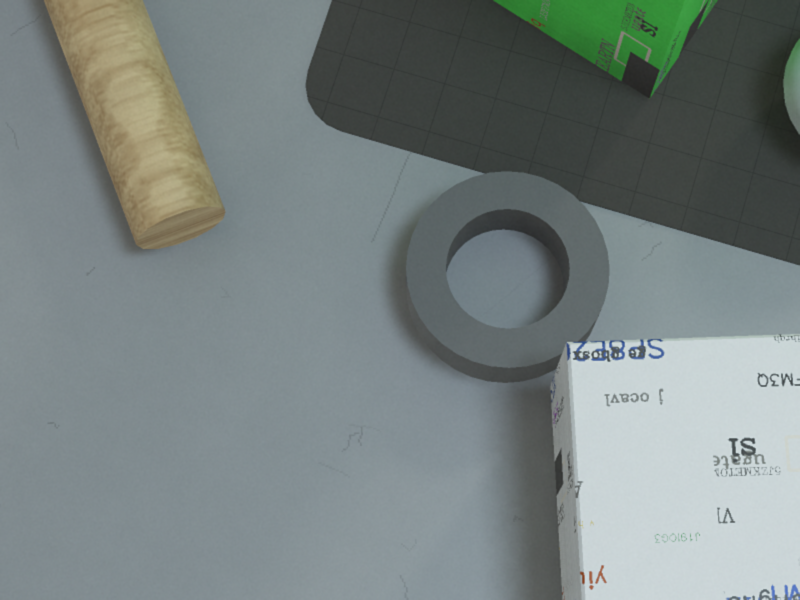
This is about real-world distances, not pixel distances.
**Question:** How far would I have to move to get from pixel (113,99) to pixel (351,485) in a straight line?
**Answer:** 0.119 m.

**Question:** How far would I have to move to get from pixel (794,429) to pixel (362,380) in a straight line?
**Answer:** 0.118 m.

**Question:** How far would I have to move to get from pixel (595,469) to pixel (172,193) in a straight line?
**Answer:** 0.132 m.

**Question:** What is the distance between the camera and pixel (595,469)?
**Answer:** 0.429 m.

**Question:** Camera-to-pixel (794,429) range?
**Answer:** 0.431 m.

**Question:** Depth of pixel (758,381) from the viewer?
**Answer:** 0.434 m.

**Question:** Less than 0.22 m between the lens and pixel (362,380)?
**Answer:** Nope.

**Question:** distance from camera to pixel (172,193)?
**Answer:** 0.476 m.

